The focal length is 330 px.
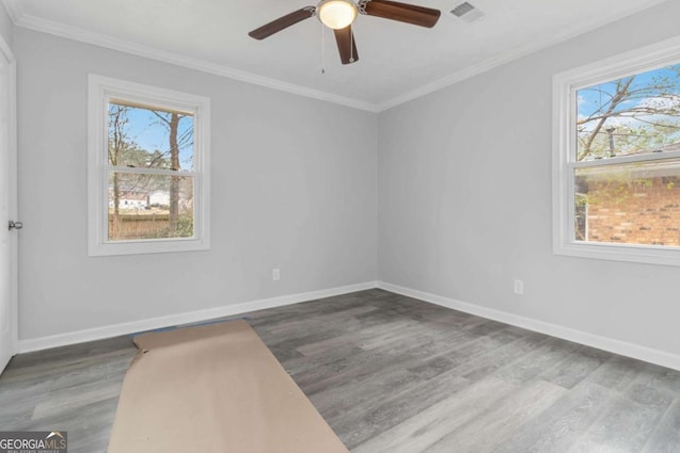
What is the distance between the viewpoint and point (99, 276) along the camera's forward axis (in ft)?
9.56

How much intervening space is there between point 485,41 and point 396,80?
42.7 inches

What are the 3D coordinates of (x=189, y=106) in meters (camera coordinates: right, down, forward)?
(-1.52, -1.21, 3.35)

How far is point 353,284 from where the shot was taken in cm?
459

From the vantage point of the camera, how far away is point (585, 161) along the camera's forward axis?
277 centimetres

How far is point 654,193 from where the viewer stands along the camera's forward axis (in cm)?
246

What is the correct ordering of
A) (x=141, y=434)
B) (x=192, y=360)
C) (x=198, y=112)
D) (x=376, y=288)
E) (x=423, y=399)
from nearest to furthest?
(x=141, y=434)
(x=423, y=399)
(x=192, y=360)
(x=198, y=112)
(x=376, y=288)

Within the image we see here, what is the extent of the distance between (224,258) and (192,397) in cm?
176

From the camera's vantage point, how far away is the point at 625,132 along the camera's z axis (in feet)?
8.58

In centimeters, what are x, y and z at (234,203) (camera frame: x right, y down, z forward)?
(-114, -25, 361)

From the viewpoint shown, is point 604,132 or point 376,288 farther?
point 376,288

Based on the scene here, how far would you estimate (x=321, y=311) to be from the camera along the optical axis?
3682 mm

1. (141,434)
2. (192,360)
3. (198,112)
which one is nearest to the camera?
(141,434)

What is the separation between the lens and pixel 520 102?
3135 millimetres

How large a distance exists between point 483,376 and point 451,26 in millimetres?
2691

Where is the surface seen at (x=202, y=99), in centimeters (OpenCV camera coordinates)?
(-140, -129, 338)

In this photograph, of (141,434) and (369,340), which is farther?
(369,340)

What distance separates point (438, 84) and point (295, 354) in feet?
10.7

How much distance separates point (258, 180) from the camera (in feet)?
12.4

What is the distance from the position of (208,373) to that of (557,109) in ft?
11.3

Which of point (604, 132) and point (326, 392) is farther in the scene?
point (604, 132)

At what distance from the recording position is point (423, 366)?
2388 millimetres

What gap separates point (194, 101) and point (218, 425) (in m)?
2.93
